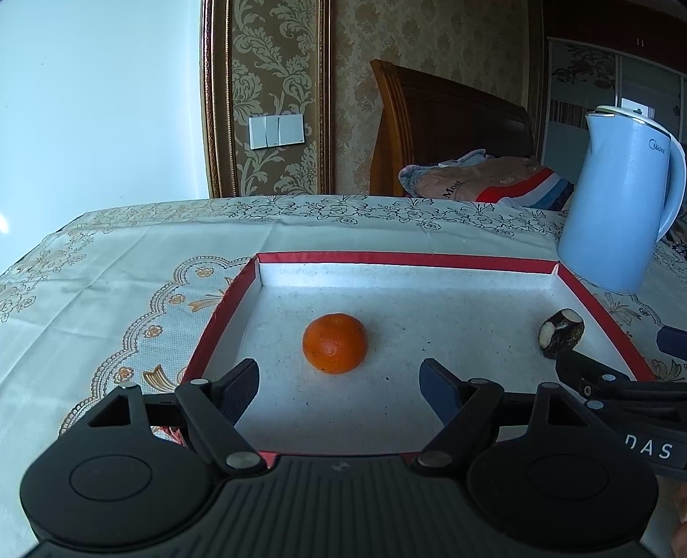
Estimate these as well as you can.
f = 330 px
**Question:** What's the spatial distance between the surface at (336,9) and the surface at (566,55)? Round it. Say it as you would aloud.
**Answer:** three hundred fourteen centimetres

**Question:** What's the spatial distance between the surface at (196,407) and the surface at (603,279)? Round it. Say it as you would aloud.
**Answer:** forty-five centimetres

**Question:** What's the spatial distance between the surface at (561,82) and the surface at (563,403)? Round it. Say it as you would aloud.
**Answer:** three hundred ninety-two centimetres

